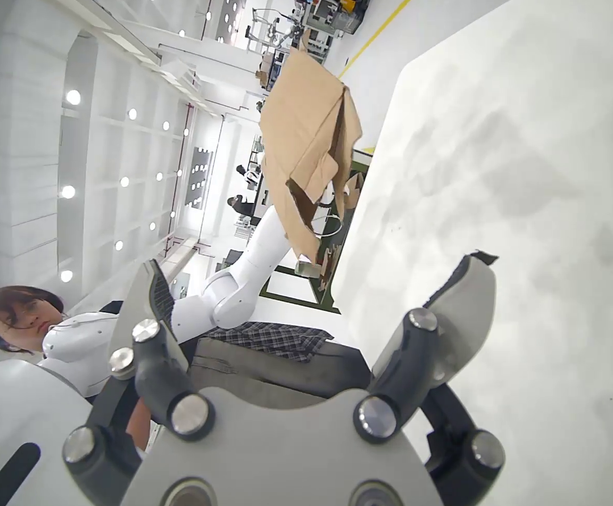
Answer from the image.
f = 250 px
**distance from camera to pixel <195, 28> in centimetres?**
about 481 cm

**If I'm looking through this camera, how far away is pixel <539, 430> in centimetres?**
about 19 cm

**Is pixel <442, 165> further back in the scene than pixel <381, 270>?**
no

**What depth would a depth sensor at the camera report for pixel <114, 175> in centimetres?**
about 426 cm

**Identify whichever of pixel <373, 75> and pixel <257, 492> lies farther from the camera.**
pixel <373, 75>

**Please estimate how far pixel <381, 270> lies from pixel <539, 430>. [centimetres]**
about 31 cm

